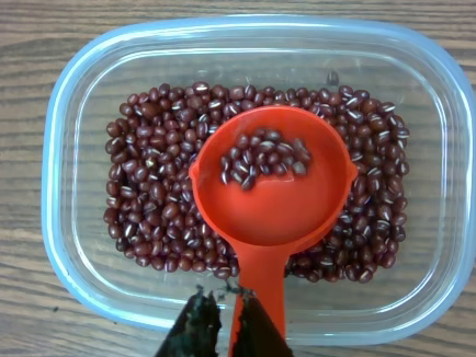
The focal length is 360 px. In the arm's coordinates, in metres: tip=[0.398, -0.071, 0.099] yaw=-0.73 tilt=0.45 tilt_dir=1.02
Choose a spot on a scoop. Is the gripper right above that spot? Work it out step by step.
Scoop: pixel (273, 219)
Going straight down, the gripper lands at: (241, 281)
Offset right in the image ≈ 0.012 m
Offset up in the image ≈ 0.021 m
Image right, in the arm's axes = (cos(yaw), sin(yaw)) = (cos(-0.73), sin(-0.73)) = (0.745, -0.667)
Image up, in the arm's axes = (-sin(yaw), cos(yaw)) = (0.667, 0.745)
Move = offset right × image right + offset up × image up = 0.012 × (0.745, -0.667) + 0.021 × (0.667, 0.745) = (0.023, 0.008) m
Goal = tip + move = (0.398, -0.071) + (0.023, 0.008) = (0.421, -0.063) m
Length of the move = √(0.023² + 0.008²) = 0.024 m
Lined up (within 0.02 m)? 0.024 ≥ 0.02, so no
